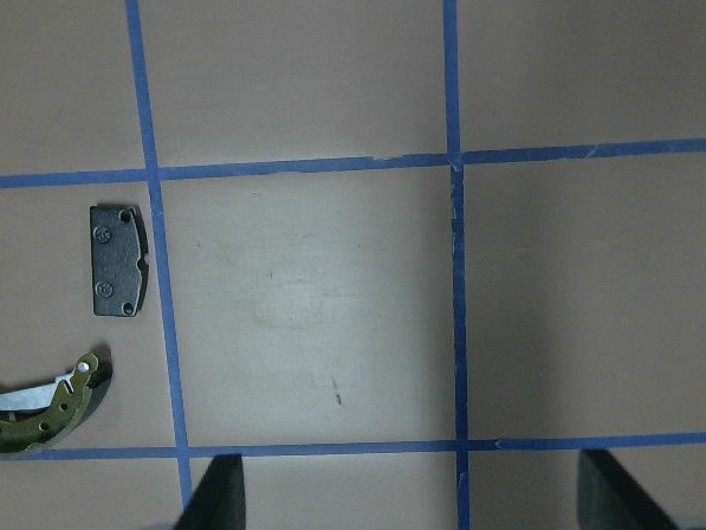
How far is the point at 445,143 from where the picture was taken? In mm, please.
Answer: 420
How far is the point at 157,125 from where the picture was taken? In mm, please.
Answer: 433
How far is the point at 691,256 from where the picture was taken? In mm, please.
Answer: 422
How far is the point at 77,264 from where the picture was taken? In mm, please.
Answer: 456
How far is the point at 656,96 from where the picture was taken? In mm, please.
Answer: 404
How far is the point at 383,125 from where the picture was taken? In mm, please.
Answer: 421
